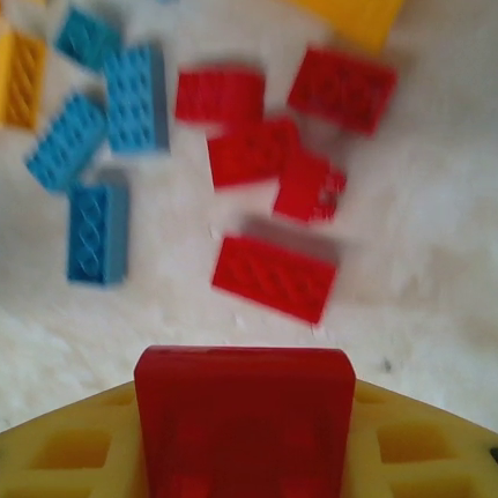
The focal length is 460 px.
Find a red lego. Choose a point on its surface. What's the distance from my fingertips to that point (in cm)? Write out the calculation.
Where the fingertips would meet: at (235, 400), depth: about 9.3 cm
Red lego: at (244, 423), depth: about 6.4 cm
Forward = object depth - fingertip depth = 6.4 - 9.3 = -2.9 cm
Right of the fingertips: about 0.1 cm
Down from the fingertips: about -0.8 cm
Straight-line distance = sqrt(forward^2 + right^2 + down^2) = sqrt((-2.9)^2 + 0.1^2 + (-0.8)^2) = 3.0 cm
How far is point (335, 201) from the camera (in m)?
0.241
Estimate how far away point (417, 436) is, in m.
0.067
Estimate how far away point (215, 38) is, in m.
0.273
